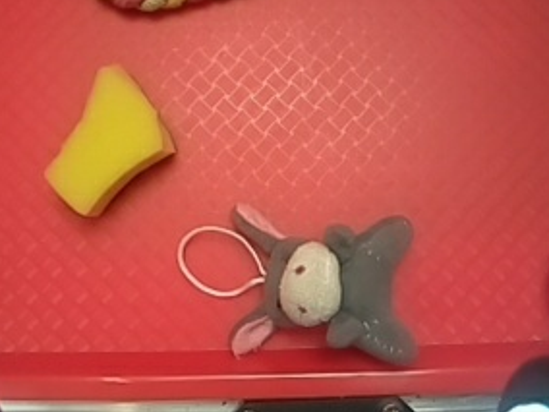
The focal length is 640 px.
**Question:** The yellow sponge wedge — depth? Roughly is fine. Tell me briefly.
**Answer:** Around 12 inches.

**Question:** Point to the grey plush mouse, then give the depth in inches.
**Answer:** [327, 283], 11 inches

